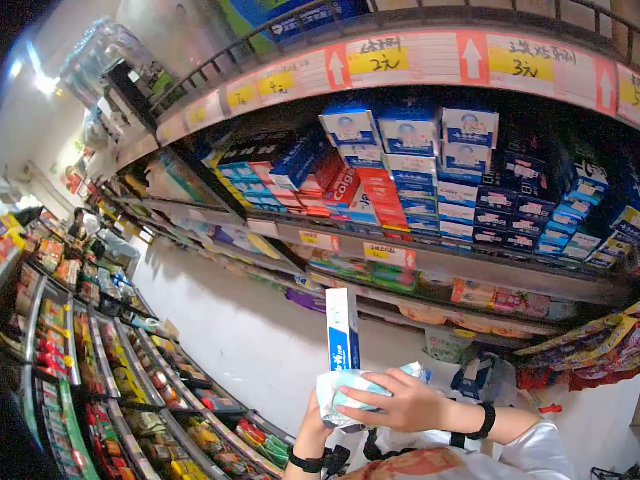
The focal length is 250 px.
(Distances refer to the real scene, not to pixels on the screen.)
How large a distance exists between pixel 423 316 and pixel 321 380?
63.4 cm

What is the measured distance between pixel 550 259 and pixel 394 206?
25.2 cm

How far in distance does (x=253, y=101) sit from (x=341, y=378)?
35.1cm

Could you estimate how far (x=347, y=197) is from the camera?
1.291 ft

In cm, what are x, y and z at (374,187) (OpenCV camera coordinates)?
(6.9, -6.7, 30.4)

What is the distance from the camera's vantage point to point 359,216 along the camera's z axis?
15.69 inches

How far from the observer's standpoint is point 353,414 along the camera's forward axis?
26.6cm

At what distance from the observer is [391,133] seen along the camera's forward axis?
0.174 metres

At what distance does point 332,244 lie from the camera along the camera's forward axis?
0.476 m

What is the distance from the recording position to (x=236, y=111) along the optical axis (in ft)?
0.741

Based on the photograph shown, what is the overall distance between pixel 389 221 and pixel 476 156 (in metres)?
0.202

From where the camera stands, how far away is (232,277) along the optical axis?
5.896ft

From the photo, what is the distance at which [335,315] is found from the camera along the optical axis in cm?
36.6

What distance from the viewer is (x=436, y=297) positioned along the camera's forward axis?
61.7 cm

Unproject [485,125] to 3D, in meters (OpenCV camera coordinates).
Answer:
(0.121, -0.087, 0.138)

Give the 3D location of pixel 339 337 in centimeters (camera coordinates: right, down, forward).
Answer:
(2.6, 14.8, 35.1)

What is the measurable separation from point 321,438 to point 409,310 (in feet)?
1.966

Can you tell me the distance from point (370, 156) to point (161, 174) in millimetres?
764
